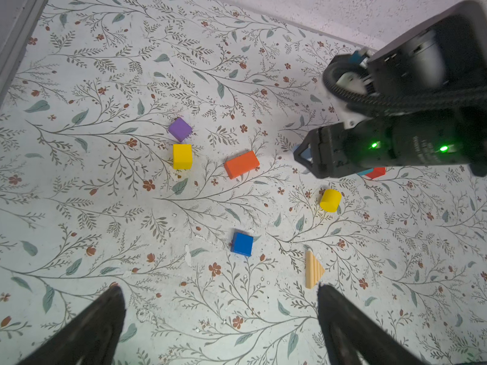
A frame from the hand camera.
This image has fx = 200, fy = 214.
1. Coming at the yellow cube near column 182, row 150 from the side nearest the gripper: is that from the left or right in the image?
Right.
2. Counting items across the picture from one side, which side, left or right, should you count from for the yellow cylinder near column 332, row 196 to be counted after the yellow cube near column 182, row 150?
Left.
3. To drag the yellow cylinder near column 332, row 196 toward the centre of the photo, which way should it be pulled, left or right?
Left.
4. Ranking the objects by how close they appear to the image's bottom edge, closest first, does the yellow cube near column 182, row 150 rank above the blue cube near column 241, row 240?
No.
